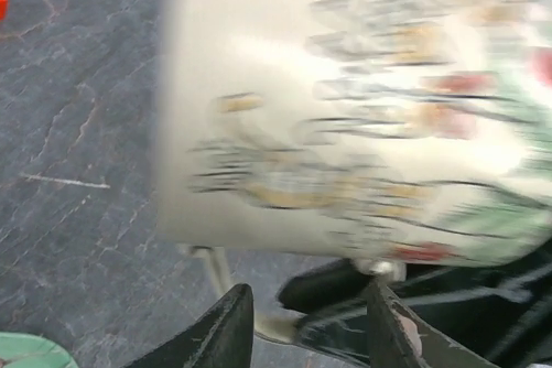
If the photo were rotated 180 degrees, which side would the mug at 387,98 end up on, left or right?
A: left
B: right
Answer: A
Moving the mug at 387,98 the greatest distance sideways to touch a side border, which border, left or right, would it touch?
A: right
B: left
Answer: B
